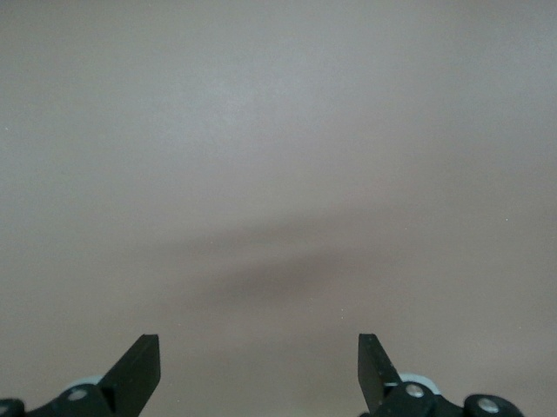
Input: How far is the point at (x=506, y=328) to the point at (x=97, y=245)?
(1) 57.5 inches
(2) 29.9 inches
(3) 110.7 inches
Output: 2
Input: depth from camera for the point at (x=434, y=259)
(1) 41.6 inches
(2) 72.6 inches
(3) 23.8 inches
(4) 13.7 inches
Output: 3
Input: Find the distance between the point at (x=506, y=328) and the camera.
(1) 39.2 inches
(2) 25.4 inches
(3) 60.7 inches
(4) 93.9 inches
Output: 2
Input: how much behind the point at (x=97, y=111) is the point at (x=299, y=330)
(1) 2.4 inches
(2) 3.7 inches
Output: 2
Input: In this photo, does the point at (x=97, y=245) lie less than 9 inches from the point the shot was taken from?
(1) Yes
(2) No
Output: 2
